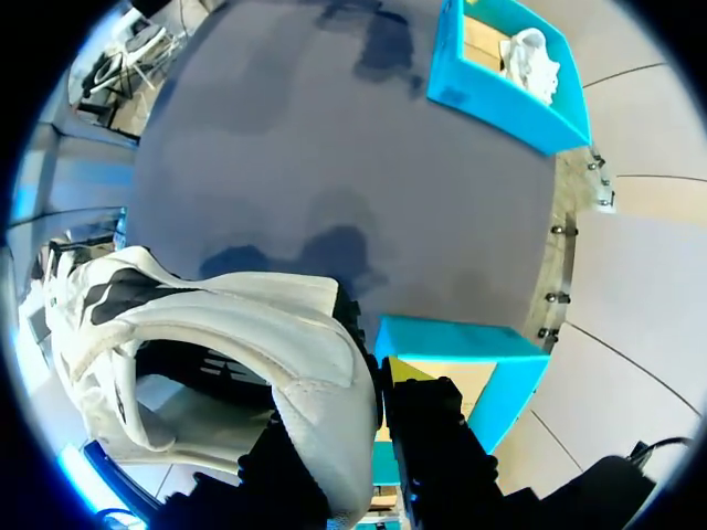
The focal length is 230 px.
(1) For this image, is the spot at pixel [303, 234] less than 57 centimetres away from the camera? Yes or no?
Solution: yes
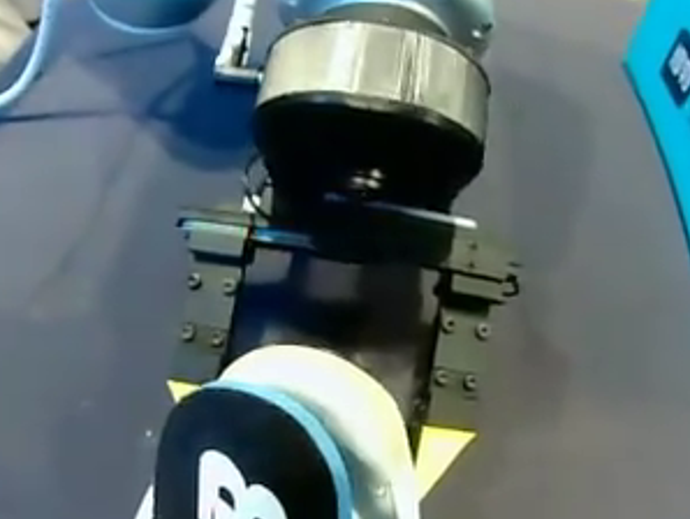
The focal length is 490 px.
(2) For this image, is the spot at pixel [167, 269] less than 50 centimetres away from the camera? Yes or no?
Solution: yes
